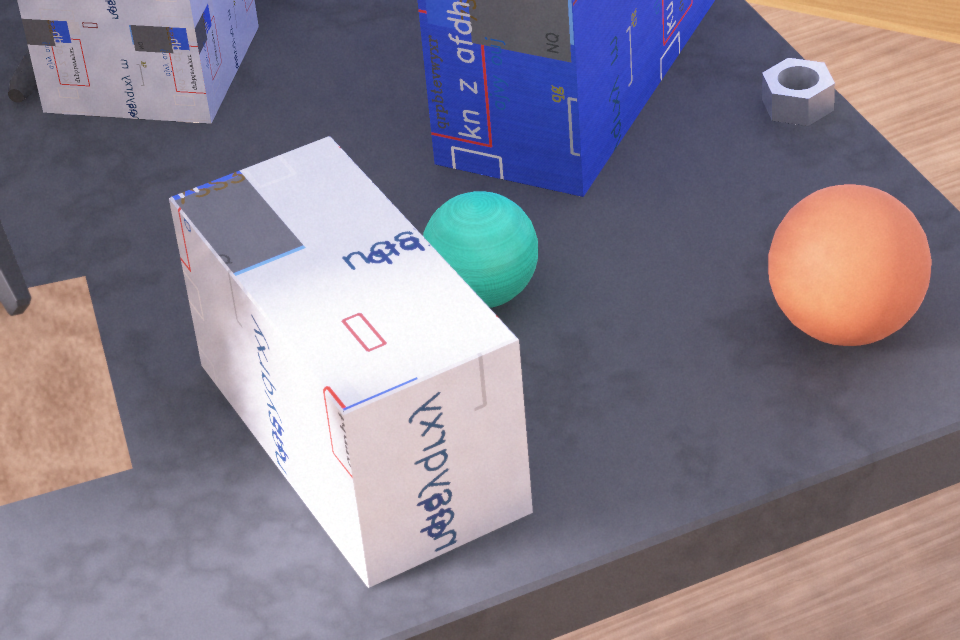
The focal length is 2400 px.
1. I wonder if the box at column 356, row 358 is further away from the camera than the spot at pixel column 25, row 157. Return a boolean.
false
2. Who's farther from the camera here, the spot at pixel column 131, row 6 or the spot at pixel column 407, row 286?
the spot at pixel column 131, row 6
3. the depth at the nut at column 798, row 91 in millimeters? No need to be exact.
951 mm
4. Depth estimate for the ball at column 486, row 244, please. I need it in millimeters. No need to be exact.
856 mm
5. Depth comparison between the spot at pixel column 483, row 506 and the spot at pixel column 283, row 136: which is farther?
the spot at pixel column 283, row 136
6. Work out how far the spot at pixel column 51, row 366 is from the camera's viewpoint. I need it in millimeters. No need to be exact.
646 mm
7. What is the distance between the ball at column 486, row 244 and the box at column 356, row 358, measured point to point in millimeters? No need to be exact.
120 mm
